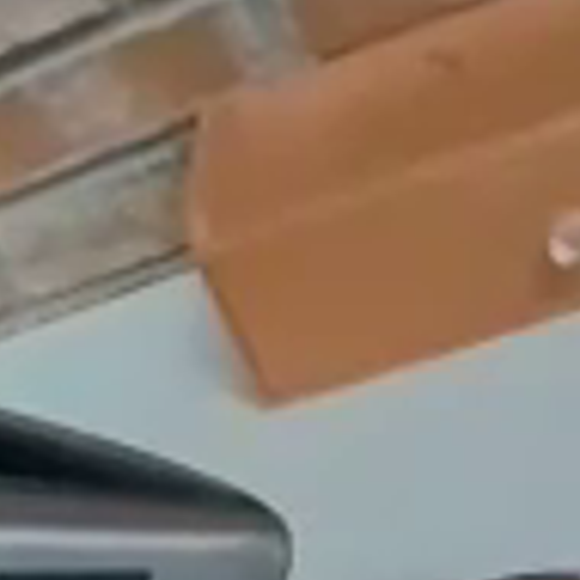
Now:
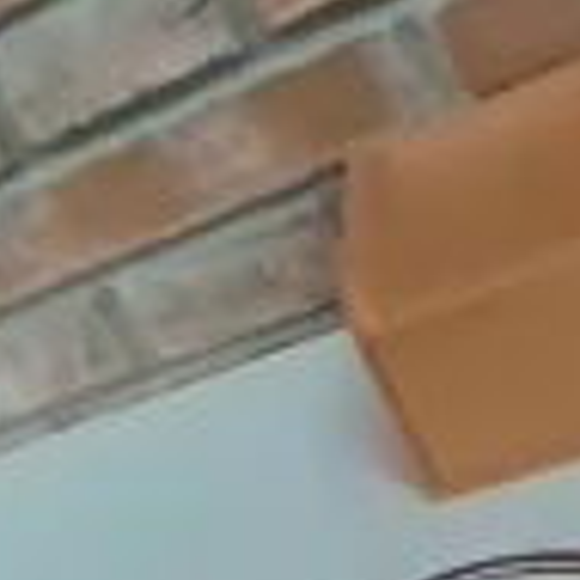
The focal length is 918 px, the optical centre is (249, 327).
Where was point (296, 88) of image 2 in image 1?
[155, 47]
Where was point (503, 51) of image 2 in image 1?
[342, 20]
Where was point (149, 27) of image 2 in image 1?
out of view
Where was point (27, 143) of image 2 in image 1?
out of view
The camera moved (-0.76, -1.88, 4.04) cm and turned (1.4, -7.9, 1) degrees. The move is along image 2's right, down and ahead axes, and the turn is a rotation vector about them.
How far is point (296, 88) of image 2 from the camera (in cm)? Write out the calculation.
Same point in image 1: (155, 47)
Lens distortion: too large to triangulate
Depth: about 37.7 cm
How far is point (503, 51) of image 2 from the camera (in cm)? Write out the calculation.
Same point in image 1: (342, 20)
Lens distortion: too large to triangulate
Depth: about 35.8 cm
